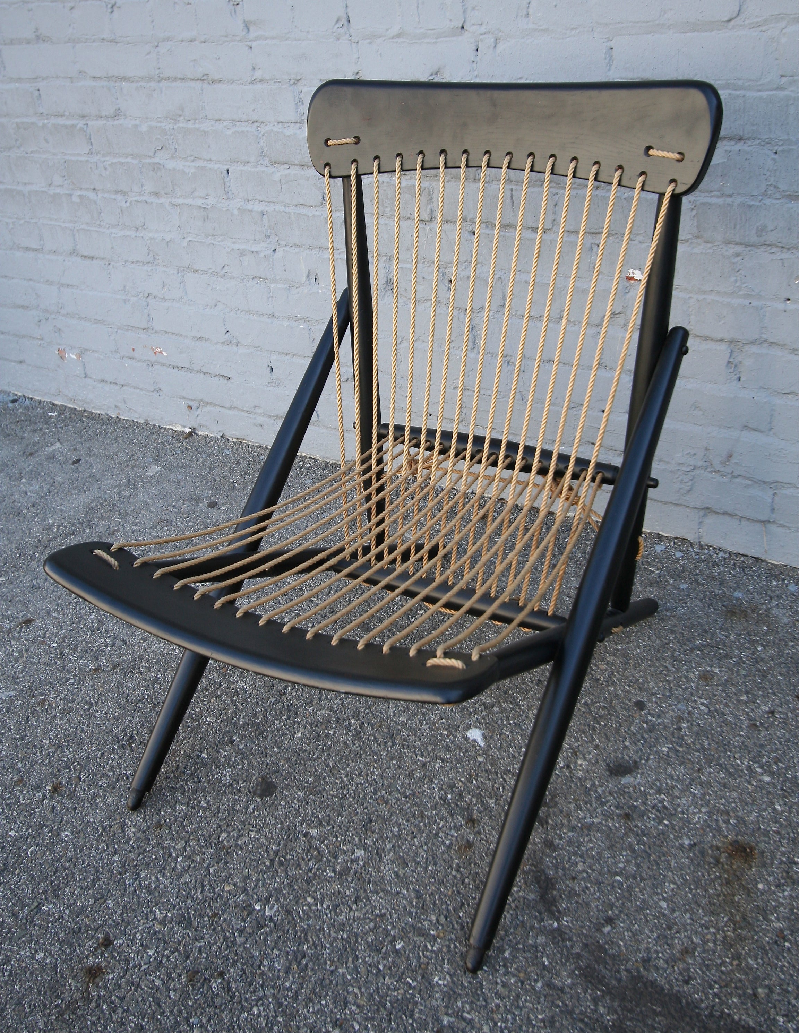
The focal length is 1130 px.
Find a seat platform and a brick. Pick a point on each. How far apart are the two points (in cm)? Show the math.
Seat platform: pixel (284, 645), depth ≈ 122.6 cm
Brick: pixel (205, 60), depth ≈ 197.9 cm
Gap in the image plane ≈ 96.3 cm
Depth gap = 197.9 - 122.6 = 75.3 cm
Straight-line distance = √(gap in the image plane² + depth gap²) = √(96.3² + 75.3²) = 122.2 cm
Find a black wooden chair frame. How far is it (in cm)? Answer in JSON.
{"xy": [627, 479], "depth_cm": 133.1}
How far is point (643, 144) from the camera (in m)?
1.38
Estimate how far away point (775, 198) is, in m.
1.62
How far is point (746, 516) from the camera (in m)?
1.91
